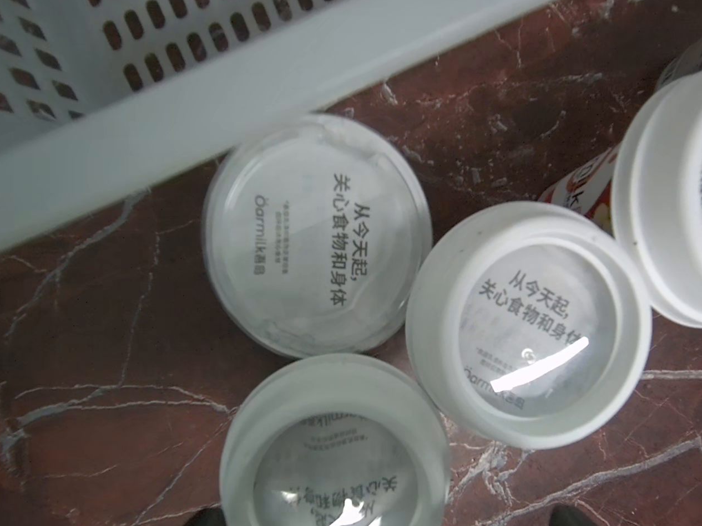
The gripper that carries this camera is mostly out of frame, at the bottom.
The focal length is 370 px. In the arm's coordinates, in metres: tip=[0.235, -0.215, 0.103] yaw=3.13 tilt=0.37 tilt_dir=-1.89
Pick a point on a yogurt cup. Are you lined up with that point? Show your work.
Yogurt cup: pixel (315, 214)
Spot straight below the gripper: (378, 470)
Offset right in the picture ≈ -0.018 m
Offset up in the picture ≈ 0.076 m
Picture right, in the arm's axes = (cos(yaw), sin(yaw)) = (cos(3.13), sin(3.13)) = (-1.000, 0.012)
Picture up, in the arm's axes = (-sin(yaw), cos(yaw)) = (-0.012, -1.000)
Move = offset right × picture right + offset up × picture up = -0.018 × (-1.000, 0.012) + 0.076 × (-0.012, -1.000) = (0.017, -0.076) m
New position = tip + move = (0.235, -0.215) + (0.017, -0.076) = (0.252, -0.291) m
Distance to move = √(0.017² + (-0.076)²) = 0.078 m
Lined up (within 0.02 m)? 0.078 ≥ 0.02, so no
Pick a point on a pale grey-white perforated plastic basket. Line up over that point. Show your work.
Pale grey-white perforated plastic basket: pixel (8, 133)
Spot straight below the gripper: (378, 470)
Offset right in the picture ≈ -0.108 m
Offset up in the picture ≈ 0.098 m
Picture right, in the arm's axes = (cos(yaw), sin(yaw)) = (cos(3.13), sin(3.13)) = (-1.000, 0.012)
Picture up, in the arm's axes = (-sin(yaw), cos(yaw)) = (-0.012, -1.000)
Move = offset right × picture right + offset up × picture up = -0.108 × (-1.000, 0.012) + 0.098 × (-0.012, -1.000) = (0.107, -0.099) m
New position = tip + move = (0.235, -0.215) + (0.107, -0.099) = (0.342, -0.314) m
Distance to move = √(0.107² + (-0.099)²) = 0.146 m
Lined up already (within 0.02 m)? 0.146 ≥ 0.02, so no
